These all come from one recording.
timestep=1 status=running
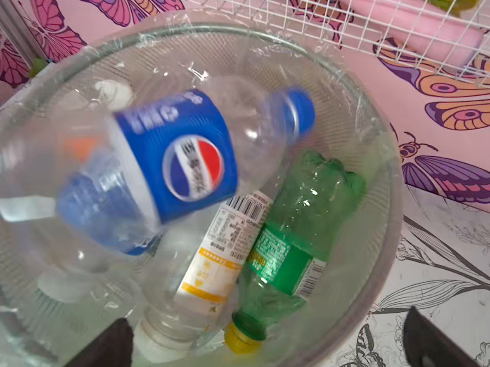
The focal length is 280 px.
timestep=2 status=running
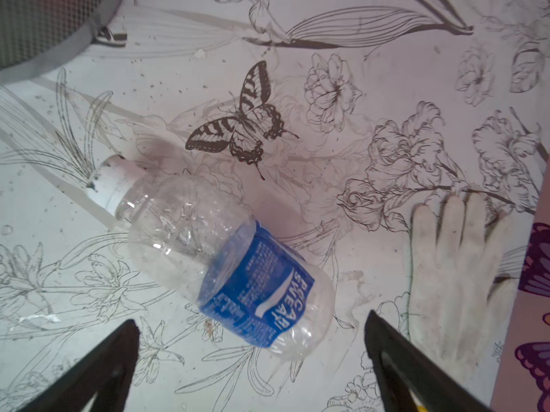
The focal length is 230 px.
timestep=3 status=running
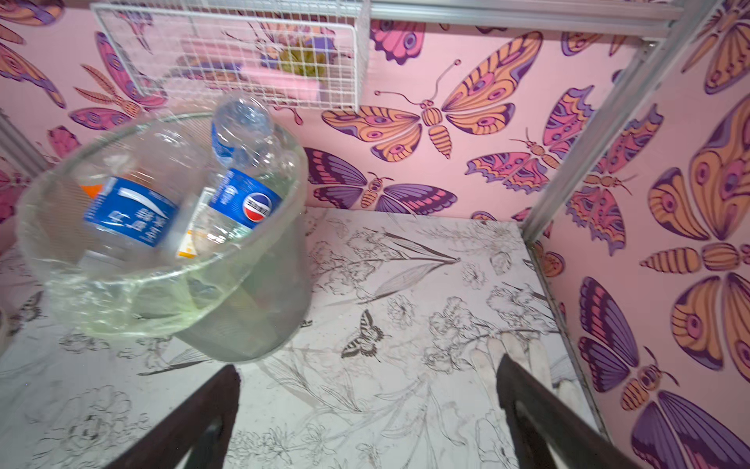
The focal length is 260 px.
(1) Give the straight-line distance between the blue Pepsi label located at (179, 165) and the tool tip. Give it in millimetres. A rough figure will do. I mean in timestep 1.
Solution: 109 millimetres
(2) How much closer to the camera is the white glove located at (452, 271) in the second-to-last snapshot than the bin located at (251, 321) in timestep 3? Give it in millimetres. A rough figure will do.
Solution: 105 millimetres
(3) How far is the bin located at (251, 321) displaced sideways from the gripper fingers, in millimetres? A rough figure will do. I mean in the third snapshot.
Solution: 155 millimetres left
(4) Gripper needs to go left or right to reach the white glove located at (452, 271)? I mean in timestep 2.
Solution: right
